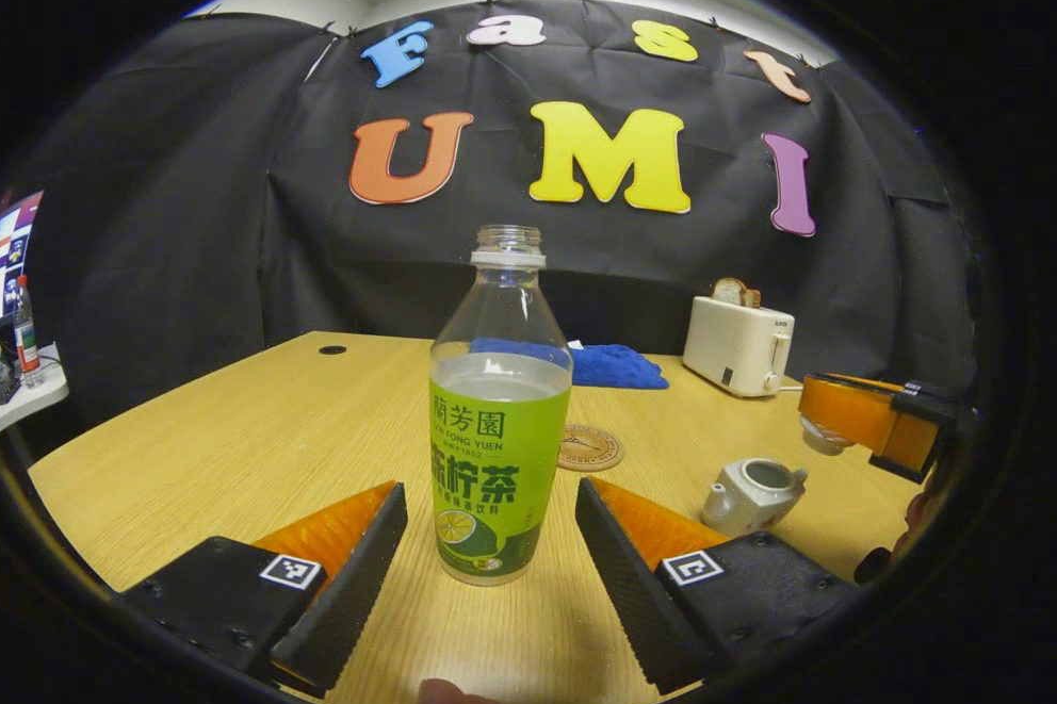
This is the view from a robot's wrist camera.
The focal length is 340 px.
### gripper aperture needed for the bottle at column 499, row 350?
About 5.2 cm.

### Let me know the depth of the coaster.
About 30.4 cm.

### which is deeper the bottle at column 499, row 350 or the small white teapot
The small white teapot.

### Find the depth of the white toaster.
About 43.1 cm.

